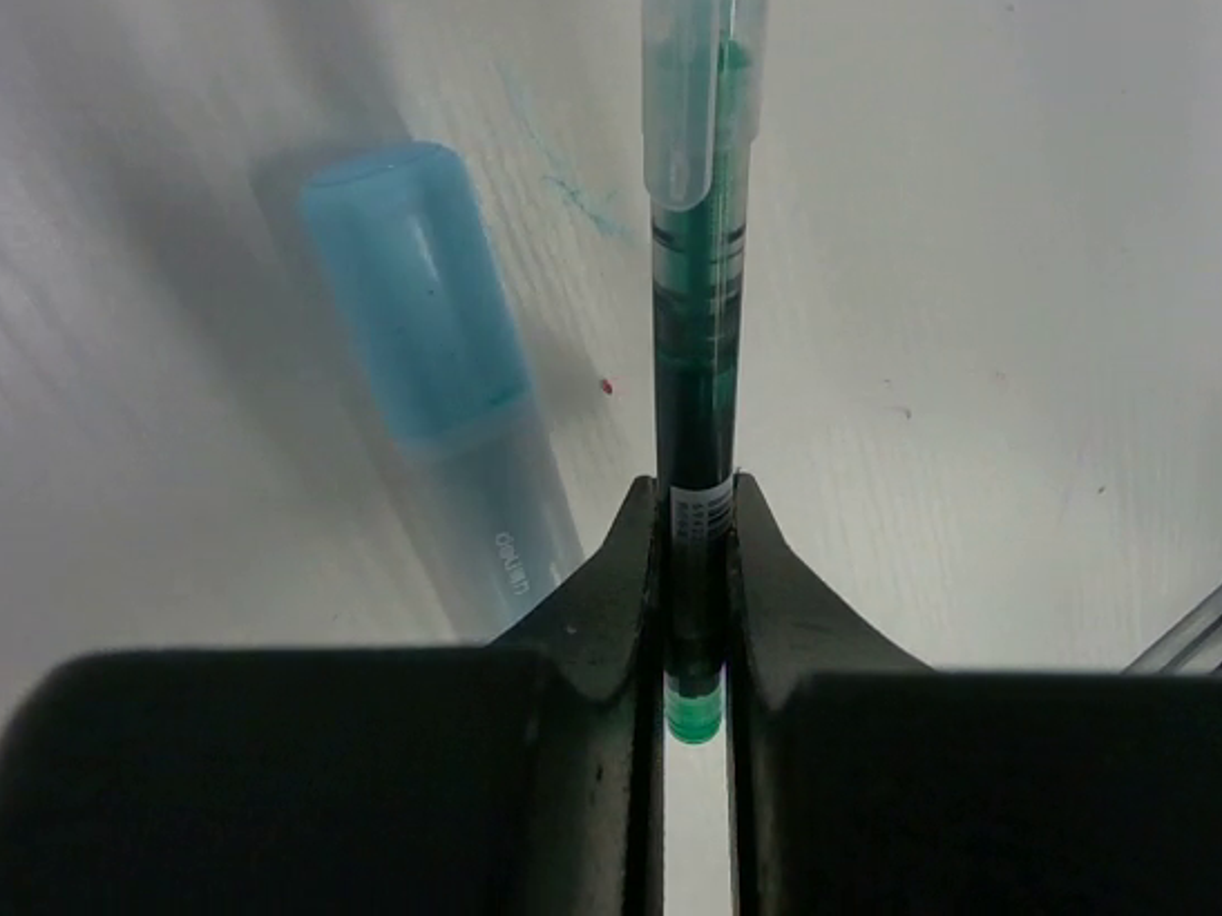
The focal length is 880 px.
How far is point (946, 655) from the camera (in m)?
0.256
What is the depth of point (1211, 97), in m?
0.236
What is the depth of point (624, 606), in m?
0.093
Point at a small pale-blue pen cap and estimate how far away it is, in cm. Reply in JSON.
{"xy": [392, 213], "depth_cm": 11.9}
